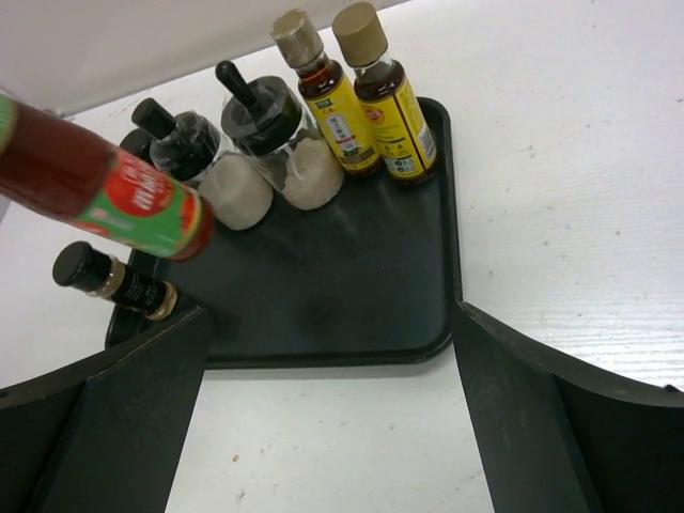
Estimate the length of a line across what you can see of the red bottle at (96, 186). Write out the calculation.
Physical size: about 4.8 cm
Opposite edges: (80, 226), (113, 145)
Size in the image = sqrt((113 - 80)^2 + (226 - 145)^2) = 87 px
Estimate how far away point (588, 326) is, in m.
0.268
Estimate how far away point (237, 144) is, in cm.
32.8
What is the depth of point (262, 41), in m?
0.587
